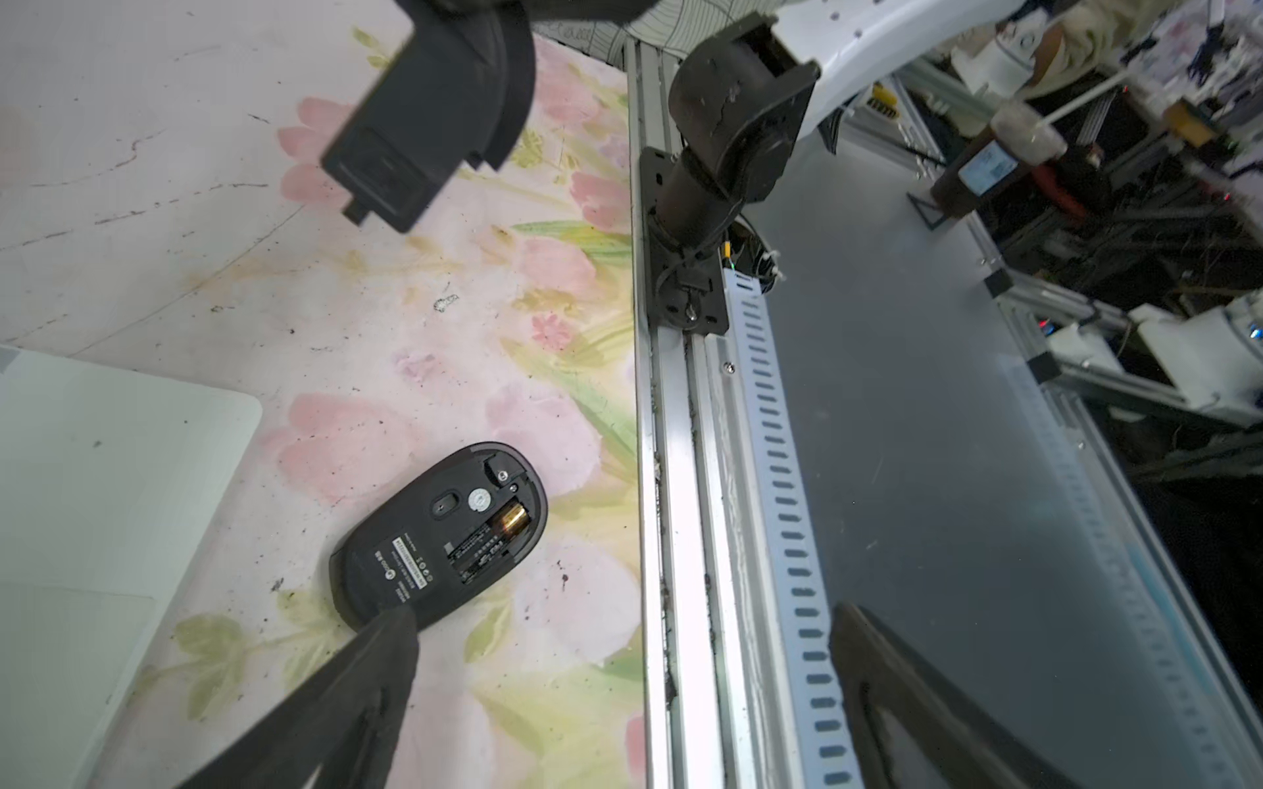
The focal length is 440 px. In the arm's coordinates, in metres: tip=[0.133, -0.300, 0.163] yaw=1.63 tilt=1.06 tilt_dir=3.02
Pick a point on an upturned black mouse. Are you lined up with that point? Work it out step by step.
Upturned black mouse: at (445, 540)
Going straight down, the gripper lands at: (527, 661)
Error right in the picture ≈ -0.046 m
Error up in the picture ≈ 0.044 m
Picture right, in the arm's axes = (cos(yaw), sin(yaw)) = (cos(1.63), sin(1.63)) = (-0.059, 0.998)
Picture up, in the arm's axes = (-sin(yaw), cos(yaw)) = (-0.998, -0.059)
Move = error right × picture right + error up × picture up = -0.046 × (-0.059, 0.998) + 0.044 × (-0.998, -0.059) = (-0.041, -0.049) m
New position = tip + move = (0.133, -0.300) + (-0.041, -0.049) = (0.092, -0.349) m
Distance to move = √((-0.041)² + (-0.049)²) = 0.064 m
Lined up (within 0.02 m)? 0.064 ≥ 0.02, so no
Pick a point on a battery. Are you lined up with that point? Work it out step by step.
Battery: at (508, 524)
Going straight down, the gripper lands at: (527, 661)
Error right in the picture ≈ -0.019 m
Error up in the picture ≈ 0.054 m
Picture right, in the arm's axes = (cos(yaw), sin(yaw)) = (cos(1.63), sin(1.63)) = (-0.059, 0.998)
Picture up, in the arm's axes = (-sin(yaw), cos(yaw)) = (-0.998, -0.059)
Move = error right × picture right + error up × picture up = -0.019 × (-0.059, 0.998) + 0.054 × (-0.998, -0.059) = (-0.053, -0.022) m
New position = tip + move = (0.133, -0.300) + (-0.053, -0.022) = (0.080, -0.322) m
Distance to move = √((-0.053)² + (-0.022)²) = 0.057 m
Lined up (within 0.02 m)? 0.057 ≥ 0.02, so no
